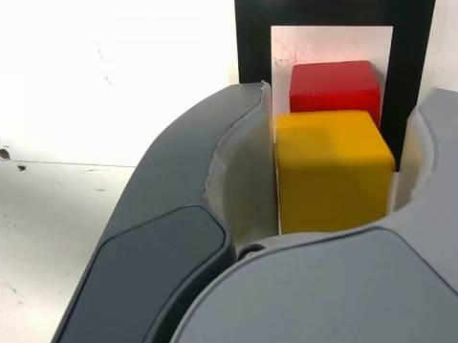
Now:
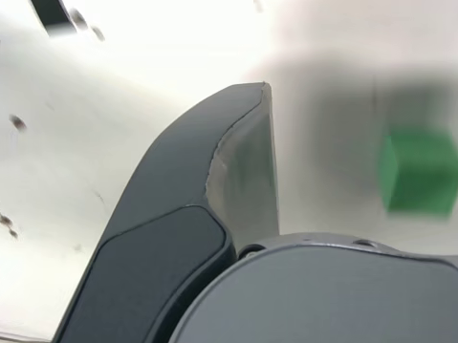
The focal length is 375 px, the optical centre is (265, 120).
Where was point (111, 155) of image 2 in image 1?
[27, 258]
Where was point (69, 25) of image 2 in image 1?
out of view
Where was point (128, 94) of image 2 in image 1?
[46, 215]
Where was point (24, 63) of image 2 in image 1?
out of view
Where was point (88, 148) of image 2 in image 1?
[5, 250]
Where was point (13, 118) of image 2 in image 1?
out of view
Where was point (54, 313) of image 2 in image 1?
out of view
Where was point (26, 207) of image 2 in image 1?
out of view
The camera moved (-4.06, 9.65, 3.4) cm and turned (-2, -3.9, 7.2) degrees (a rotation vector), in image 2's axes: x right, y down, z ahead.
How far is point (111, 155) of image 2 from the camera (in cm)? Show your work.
Same point in image 1: (27, 258)
Lens distortion: small
Corrected for the turn = (27, 258) rotated by (2, 3.9, -7.2) degrees = (81, 264)
Parallax in y = 264 - 155 = 109 px
Pixels from centre = 264 - 120 = 144 px
Depth = (focal length * move down - pixels from centre * move ahead) / parallax = (375 * 9.65 - 144 * 3.4) / 109 = (3618.75 - 489.6) / 109 = 3129.15 / 109 = 28.7 cm
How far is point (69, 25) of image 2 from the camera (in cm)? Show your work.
Same point in image 1: out of view, so can't triangulate
Estimated depth: about 22.9 cm
